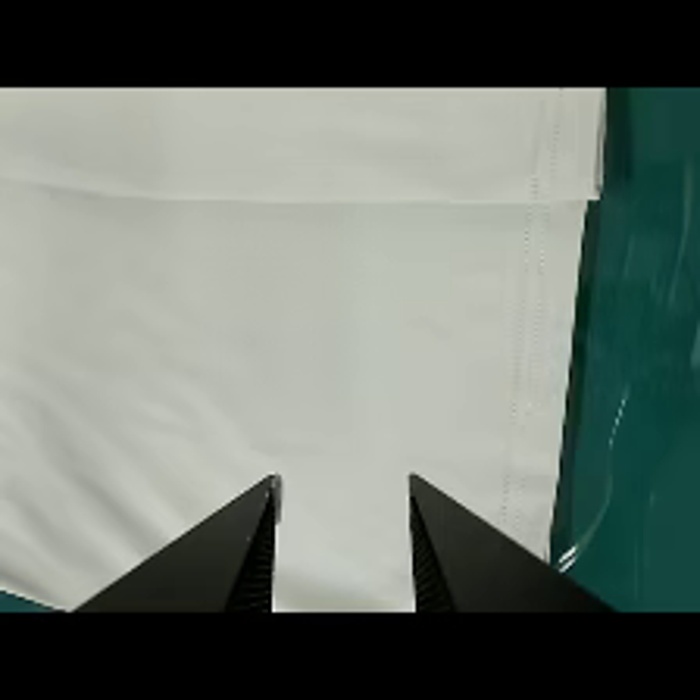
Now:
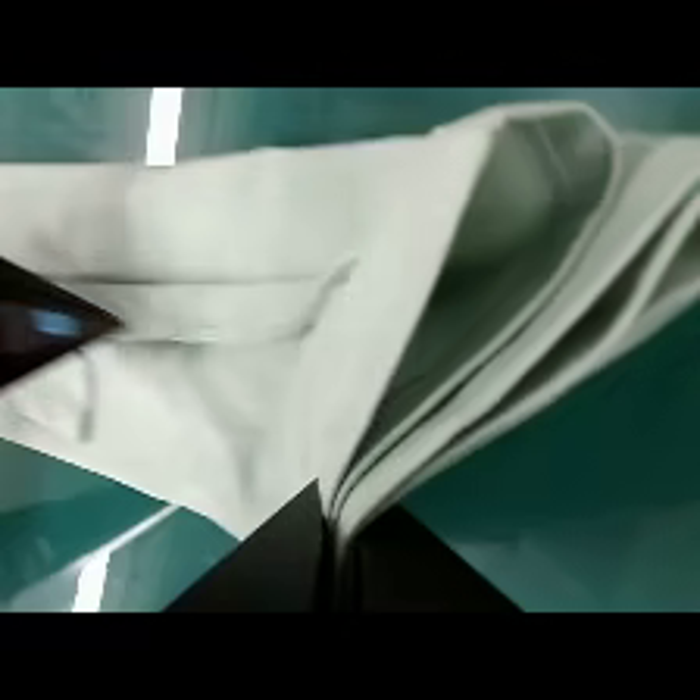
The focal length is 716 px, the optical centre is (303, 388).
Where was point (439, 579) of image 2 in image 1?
on the gripper
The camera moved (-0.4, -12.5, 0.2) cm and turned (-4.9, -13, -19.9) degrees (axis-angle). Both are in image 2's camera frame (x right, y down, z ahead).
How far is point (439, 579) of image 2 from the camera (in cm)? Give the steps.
In image 1: it moves with the camera, so can't triangulate
Depth by eye: about 11.4 cm
